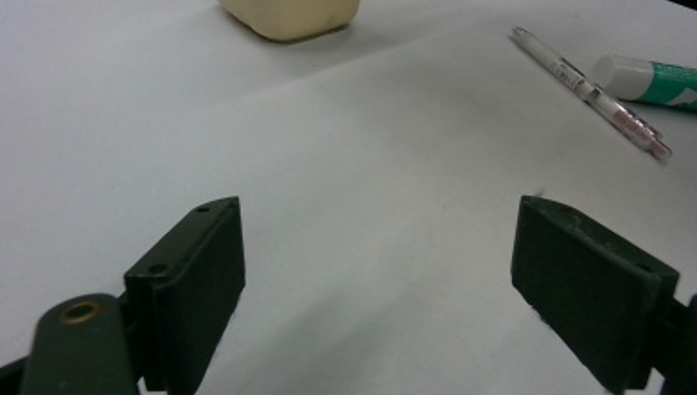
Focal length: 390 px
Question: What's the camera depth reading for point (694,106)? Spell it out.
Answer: Twenty-six centimetres

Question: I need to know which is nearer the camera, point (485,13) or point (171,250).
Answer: Point (171,250)

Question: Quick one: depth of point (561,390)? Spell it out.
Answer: Thirteen centimetres

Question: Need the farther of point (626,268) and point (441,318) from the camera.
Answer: Point (441,318)

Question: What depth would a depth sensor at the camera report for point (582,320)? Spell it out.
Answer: Seven centimetres

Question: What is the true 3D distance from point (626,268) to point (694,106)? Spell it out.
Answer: Twenty-seven centimetres

